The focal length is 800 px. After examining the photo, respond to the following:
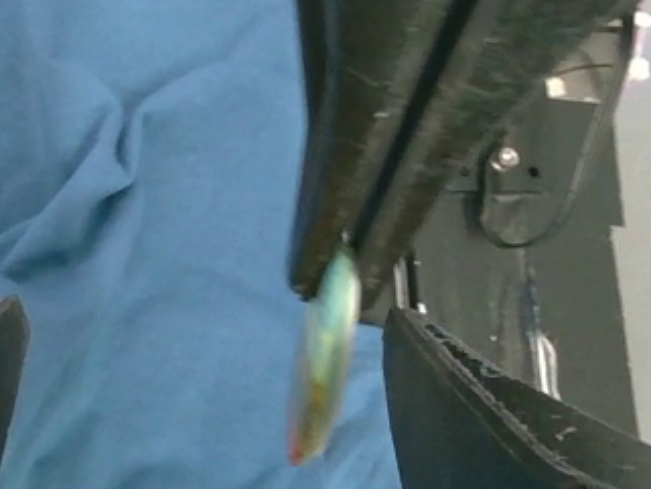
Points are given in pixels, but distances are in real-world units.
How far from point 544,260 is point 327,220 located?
300mm

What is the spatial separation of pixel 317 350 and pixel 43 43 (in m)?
0.24

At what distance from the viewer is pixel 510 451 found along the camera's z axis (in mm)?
85

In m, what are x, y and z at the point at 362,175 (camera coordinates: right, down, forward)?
(0.005, -0.010, 0.120)

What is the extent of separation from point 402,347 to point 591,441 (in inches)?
1.90

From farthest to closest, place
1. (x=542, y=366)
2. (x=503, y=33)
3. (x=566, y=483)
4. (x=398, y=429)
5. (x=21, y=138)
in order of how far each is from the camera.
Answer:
(x=542, y=366)
(x=21, y=138)
(x=398, y=429)
(x=503, y=33)
(x=566, y=483)

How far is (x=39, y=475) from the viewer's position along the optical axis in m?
0.25

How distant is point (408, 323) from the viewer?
134 millimetres

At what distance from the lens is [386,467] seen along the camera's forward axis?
352 mm

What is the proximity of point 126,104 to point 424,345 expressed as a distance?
24.0 centimetres

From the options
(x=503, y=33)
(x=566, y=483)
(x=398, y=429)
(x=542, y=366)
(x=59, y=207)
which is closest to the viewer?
(x=566, y=483)

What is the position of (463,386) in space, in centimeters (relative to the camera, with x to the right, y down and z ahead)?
(1.7, 1.8, 10.4)

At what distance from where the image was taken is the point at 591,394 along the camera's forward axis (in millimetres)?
406

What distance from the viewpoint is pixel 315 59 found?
145 mm

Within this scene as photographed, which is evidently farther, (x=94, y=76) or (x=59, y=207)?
(x=94, y=76)

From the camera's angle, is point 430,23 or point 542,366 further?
point 542,366

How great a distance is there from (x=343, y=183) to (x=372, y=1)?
0.03 metres

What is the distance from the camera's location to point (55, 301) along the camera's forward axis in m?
0.25

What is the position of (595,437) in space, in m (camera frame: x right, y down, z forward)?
(0.029, 0.021, 0.091)

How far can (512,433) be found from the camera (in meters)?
0.09

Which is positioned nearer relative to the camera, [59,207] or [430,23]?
[430,23]

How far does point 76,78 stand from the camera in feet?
1.04

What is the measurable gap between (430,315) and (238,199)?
0.11m
